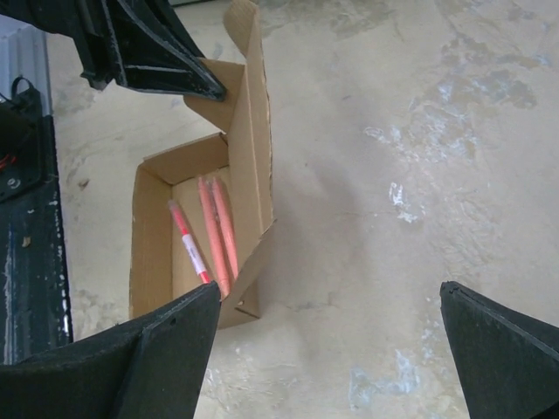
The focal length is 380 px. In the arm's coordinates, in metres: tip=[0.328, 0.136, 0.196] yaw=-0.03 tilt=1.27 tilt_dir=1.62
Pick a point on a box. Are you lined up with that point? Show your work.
Box: pixel (175, 279)
Going straight down, the gripper lands at: (382, 371)
Gap right in the picture: about -0.204 m
Gap up in the picture: about 0.094 m
Picture right, in the arm's axes = (cos(yaw), sin(yaw)) = (cos(-0.03), sin(-0.03)) = (1.000, -0.030)
Picture up, in the arm's axes = (-sin(yaw), cos(yaw)) = (0.030, 1.000)
Move = gap right * picture right + gap up * picture up = -0.204 * (1.000, -0.030) + 0.094 * (0.030, 1.000) = (-0.201, 0.100) m
Goal = tip + move = (0.328, 0.136) + (-0.201, 0.100) = (0.127, 0.236) m
Distance to move = sqrt((-0.201)^2 + 0.100^2) = 0.225 m
Lined up (within 0.02 m)? 0.225 >= 0.02, so no
